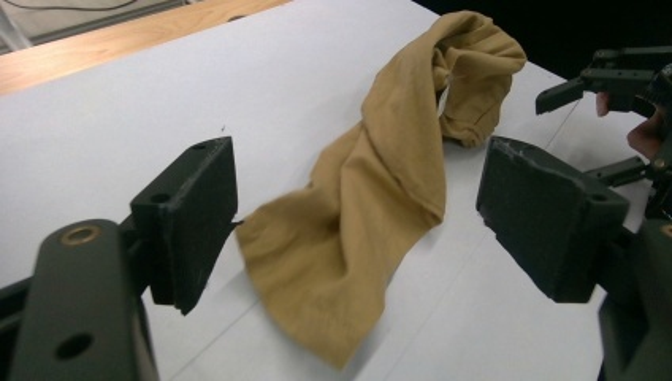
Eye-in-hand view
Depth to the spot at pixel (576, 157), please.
The camera is 38.3 centimetres from the spot at pixel (576, 157).
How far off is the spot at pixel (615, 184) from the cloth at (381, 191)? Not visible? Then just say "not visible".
approx 18.1 centimetres
